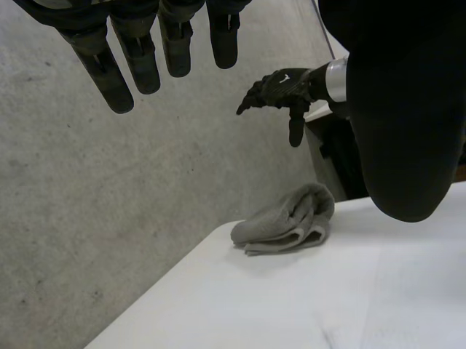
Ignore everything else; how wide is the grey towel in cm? About 9.6 cm
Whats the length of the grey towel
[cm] About 23.0 cm
